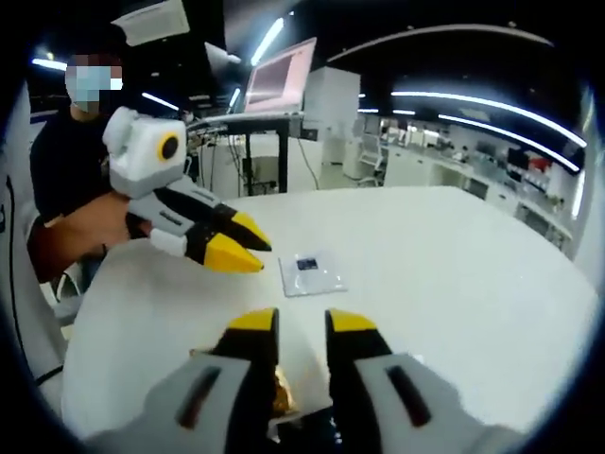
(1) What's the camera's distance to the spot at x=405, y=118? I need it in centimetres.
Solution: 441cm
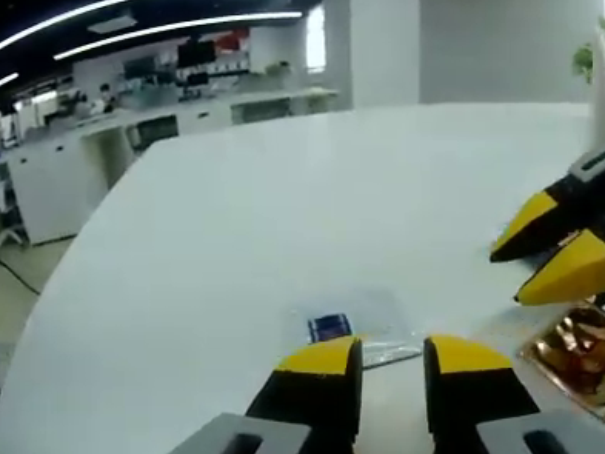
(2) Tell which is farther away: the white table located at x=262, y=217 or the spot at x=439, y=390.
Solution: The white table located at x=262, y=217
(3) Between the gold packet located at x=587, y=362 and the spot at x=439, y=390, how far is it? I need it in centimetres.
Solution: 11cm
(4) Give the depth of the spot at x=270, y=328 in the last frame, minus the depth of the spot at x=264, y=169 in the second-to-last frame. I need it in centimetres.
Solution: -171cm
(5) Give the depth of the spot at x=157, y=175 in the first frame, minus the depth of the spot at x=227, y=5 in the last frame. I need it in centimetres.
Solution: -421cm
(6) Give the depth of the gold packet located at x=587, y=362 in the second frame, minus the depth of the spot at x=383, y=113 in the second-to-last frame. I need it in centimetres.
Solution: -449cm
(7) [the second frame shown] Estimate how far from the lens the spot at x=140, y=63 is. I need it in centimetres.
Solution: 442cm
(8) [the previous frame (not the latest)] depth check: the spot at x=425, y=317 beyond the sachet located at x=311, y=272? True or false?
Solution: False
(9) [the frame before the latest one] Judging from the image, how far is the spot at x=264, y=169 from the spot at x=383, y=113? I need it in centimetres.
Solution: 457cm
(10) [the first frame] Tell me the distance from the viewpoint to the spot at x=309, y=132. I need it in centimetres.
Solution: 448cm
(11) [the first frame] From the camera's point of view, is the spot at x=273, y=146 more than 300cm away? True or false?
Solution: False
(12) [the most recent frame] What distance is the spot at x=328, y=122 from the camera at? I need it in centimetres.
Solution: 78cm
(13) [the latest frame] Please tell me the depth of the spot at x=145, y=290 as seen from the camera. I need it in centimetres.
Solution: 20cm
